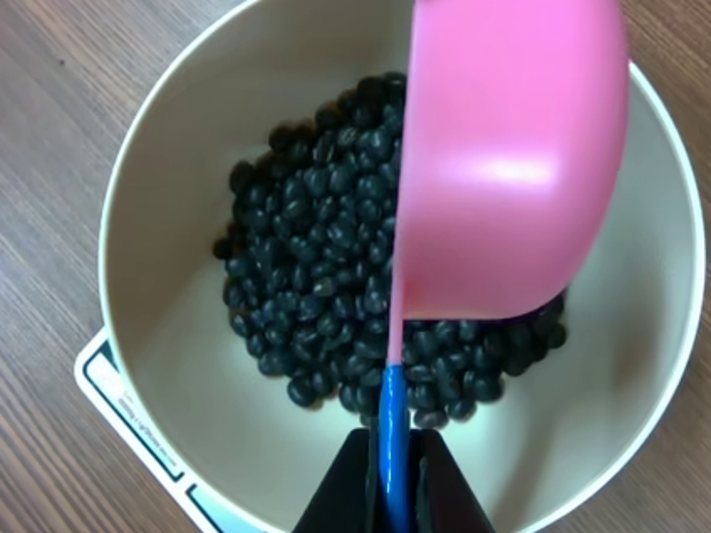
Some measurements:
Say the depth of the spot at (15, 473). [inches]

approx. 10.8 inches

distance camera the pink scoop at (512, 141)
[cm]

approx. 8.6 centimetres

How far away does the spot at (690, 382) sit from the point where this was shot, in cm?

approx. 22.8 centimetres

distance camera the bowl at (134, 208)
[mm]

approx. 169 millimetres

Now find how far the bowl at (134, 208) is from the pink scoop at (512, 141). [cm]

approx. 12.4 centimetres

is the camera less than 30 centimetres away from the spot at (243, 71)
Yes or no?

yes

